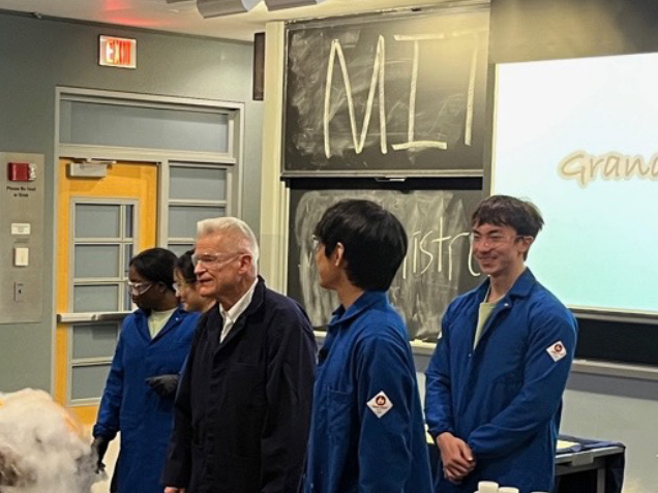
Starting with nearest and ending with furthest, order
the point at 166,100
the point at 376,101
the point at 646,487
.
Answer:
the point at 646,487 → the point at 376,101 → the point at 166,100

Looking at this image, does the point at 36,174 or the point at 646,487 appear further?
the point at 36,174

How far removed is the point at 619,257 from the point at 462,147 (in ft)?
3.90

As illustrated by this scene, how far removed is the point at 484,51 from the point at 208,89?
2.89 m

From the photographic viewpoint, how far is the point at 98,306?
30.6 ft

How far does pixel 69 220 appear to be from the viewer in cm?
908

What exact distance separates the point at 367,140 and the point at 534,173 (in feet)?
4.10

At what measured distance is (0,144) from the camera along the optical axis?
28.1 ft

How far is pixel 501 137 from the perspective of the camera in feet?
23.7

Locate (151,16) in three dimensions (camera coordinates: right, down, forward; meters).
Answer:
(-1.17, -1.52, 8.74)

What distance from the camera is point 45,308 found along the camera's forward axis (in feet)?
29.0

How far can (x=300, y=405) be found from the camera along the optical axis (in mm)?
3368

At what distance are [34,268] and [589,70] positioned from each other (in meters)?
3.94

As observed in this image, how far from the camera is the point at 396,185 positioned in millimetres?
7868

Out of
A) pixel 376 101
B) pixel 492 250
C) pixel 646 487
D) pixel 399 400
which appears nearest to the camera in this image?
pixel 399 400

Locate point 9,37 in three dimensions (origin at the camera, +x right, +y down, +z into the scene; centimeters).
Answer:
(-207, -136, 857)

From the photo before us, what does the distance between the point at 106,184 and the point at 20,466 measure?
4.64 m

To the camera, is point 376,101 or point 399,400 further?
point 376,101

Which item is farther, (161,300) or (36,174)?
(36,174)

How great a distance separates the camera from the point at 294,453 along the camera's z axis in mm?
3319

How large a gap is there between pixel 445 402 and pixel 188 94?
18.6 feet

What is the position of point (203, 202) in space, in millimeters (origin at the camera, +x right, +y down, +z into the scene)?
(-934, -330, 9868)

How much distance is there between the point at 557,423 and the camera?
414 cm
